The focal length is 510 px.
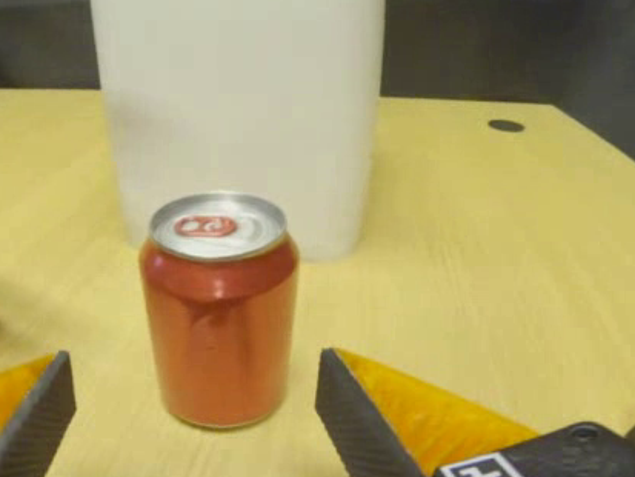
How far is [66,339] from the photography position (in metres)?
0.270

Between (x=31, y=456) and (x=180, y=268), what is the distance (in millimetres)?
92

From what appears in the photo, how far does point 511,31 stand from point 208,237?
728mm

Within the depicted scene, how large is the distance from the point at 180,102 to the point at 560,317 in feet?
1.011

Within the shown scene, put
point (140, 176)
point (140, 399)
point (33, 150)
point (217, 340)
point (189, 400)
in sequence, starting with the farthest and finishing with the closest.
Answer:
1. point (33, 150)
2. point (140, 176)
3. point (140, 399)
4. point (189, 400)
5. point (217, 340)

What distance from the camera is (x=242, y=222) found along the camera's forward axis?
0.188 meters

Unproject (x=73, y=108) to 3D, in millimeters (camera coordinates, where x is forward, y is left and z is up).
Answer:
(695, 391, 231)

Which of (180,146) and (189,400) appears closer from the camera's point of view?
(189,400)

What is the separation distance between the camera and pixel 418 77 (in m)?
0.764

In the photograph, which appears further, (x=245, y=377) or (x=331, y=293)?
(x=331, y=293)

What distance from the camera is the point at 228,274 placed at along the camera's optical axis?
6.76 inches

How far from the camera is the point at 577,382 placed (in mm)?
258

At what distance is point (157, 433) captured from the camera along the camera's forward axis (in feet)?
0.724

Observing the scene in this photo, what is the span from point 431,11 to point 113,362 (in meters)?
0.715

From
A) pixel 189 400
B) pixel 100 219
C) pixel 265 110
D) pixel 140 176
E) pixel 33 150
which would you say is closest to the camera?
pixel 189 400

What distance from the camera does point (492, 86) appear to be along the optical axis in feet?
2.483

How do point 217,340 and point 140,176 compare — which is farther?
point 140,176

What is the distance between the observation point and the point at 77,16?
73.7 centimetres

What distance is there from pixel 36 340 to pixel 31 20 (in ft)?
2.685

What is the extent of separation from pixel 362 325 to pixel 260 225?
0.150 meters

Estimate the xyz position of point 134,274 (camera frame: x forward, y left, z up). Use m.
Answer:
(0.339, 0.130, -0.033)

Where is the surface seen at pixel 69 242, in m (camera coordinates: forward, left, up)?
(0.366, 0.199, -0.009)

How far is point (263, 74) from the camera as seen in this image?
0.934 ft
